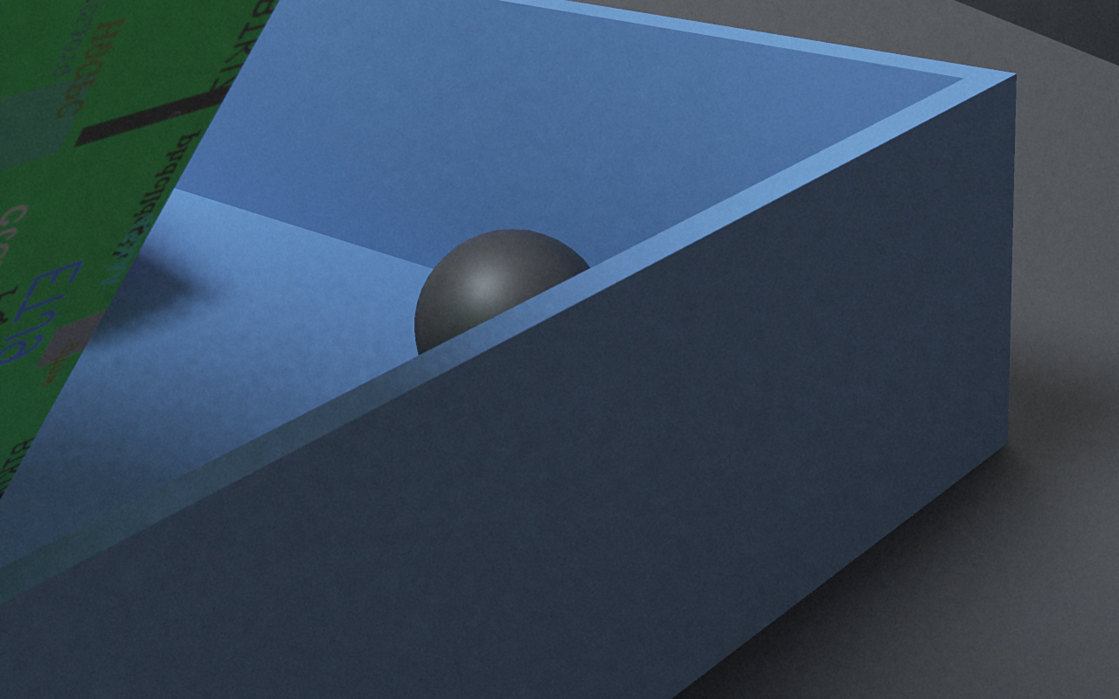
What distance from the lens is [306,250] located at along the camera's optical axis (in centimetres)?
47.2

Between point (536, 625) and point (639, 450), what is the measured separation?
3.0cm

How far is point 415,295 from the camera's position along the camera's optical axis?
0.439 m

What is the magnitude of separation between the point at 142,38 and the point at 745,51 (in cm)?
21.5

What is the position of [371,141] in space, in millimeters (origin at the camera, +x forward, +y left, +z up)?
(451, 46, 51)

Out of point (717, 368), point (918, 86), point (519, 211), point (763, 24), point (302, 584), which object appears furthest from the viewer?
point (763, 24)

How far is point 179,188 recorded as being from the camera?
1.710ft

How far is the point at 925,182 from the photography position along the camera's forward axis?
0.311 meters

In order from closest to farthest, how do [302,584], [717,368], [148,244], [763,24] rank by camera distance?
[302,584]
[717,368]
[148,244]
[763,24]

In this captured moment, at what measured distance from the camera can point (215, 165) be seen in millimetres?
504

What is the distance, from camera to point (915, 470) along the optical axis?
1.094ft

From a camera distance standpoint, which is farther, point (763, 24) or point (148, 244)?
point (763, 24)

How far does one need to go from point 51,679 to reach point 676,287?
108 millimetres

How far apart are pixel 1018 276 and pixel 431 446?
229 millimetres

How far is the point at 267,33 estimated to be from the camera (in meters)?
0.465

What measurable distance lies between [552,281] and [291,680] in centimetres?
14.1

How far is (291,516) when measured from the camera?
223mm

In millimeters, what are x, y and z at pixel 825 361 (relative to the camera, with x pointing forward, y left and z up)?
(302, -44, -2)

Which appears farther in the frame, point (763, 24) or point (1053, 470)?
point (763, 24)

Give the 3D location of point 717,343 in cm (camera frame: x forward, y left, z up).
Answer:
(27.9, -2.4, 0.1)

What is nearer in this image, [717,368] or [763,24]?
[717,368]

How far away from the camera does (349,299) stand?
1.446 feet

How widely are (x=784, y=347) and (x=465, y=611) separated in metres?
0.074
